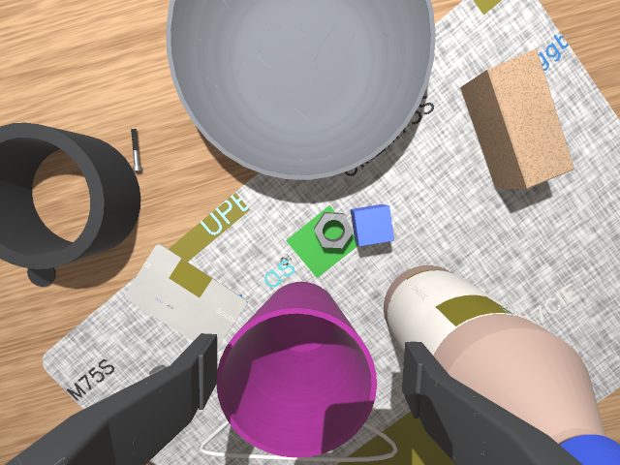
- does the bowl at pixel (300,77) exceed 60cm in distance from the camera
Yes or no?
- No.
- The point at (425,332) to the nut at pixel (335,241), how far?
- ~9.5cm.
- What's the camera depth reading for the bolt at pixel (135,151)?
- ~25.8cm.
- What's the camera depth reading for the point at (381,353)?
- ~28.4cm.
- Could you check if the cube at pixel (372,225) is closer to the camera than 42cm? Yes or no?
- Yes.
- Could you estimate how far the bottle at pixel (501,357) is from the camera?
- ~14.4cm.
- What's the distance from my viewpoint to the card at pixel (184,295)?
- ~27.7cm.
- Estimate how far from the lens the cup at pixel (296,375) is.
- ~25.1cm.
